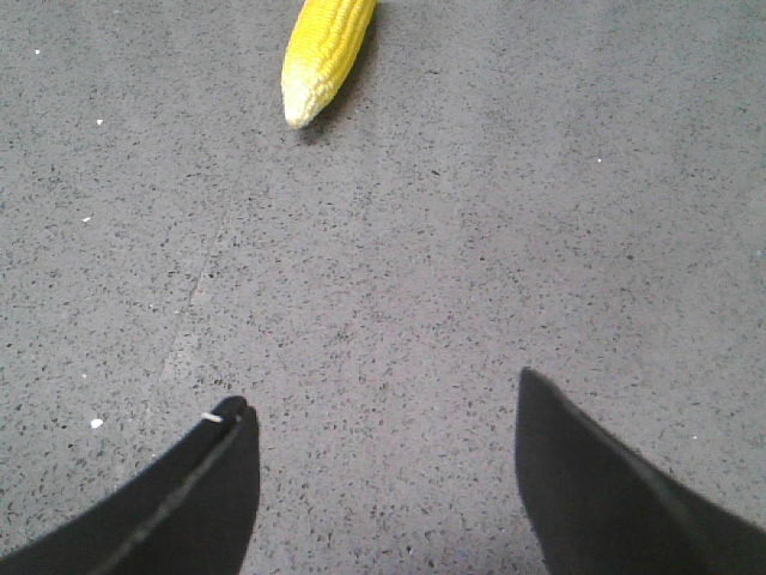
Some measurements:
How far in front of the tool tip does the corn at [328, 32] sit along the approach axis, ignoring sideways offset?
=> The corn at [328, 32] is 33.1 cm ahead.
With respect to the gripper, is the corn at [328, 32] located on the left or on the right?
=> From what I can see, left.
